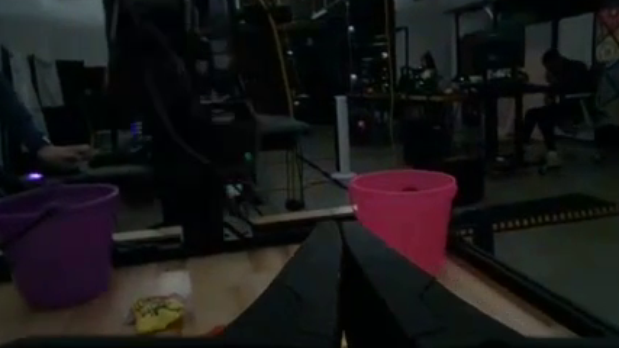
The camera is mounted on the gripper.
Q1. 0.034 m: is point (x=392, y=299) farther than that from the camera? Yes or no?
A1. yes

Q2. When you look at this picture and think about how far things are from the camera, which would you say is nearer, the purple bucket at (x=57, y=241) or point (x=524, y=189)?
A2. the purple bucket at (x=57, y=241)

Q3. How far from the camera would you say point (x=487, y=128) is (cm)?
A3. 486.9 cm

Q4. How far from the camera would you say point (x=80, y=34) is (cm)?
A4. 487.4 cm

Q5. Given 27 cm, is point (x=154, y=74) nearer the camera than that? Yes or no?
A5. no

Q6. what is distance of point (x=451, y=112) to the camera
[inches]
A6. 206.3 in

